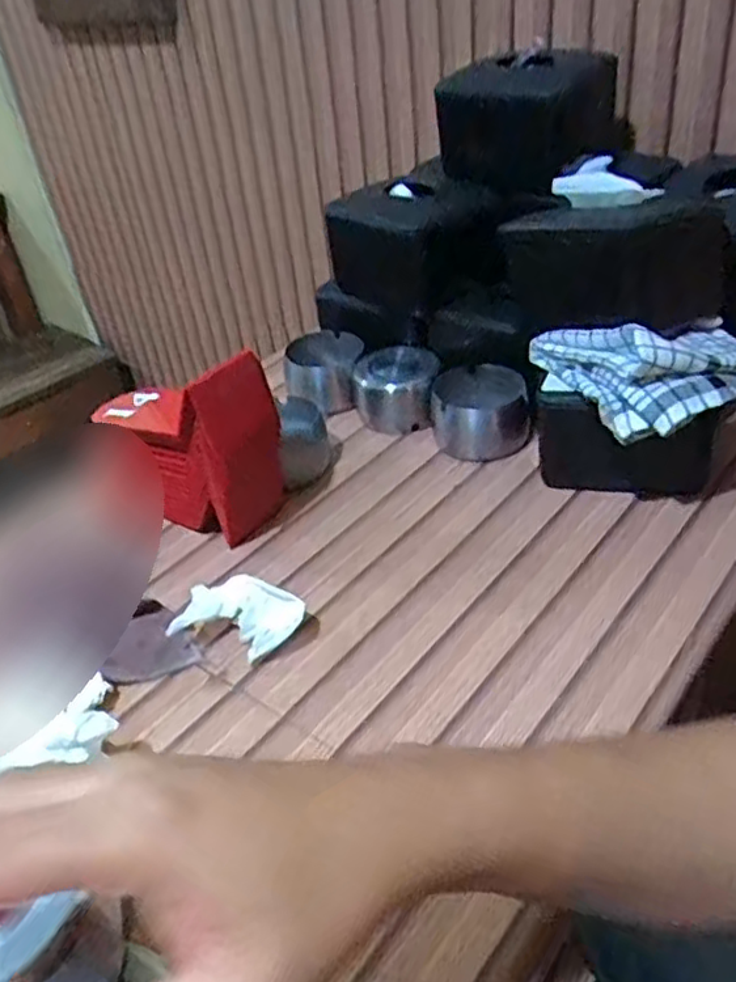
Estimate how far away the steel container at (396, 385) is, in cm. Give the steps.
Endpoints: (396, 346), (396, 436)
Actual size: about 8.3 cm
Apparent size = 436 - 346 = 90 px
Focal length: about 790 px
Distance from the camera = focal length * actual size / apparent size = 790 * 8.3 / 90 = 72.9 cm
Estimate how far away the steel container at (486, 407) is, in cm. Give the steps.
Endpoints: (430, 413), (530, 413)
Actual size: about 8.6 cm
Apparent size = 530 - 430 = 100 px
Distance from the camera = focal length * actual size / apparent size = 790 * 8.6 / 100 = 67.9 cm
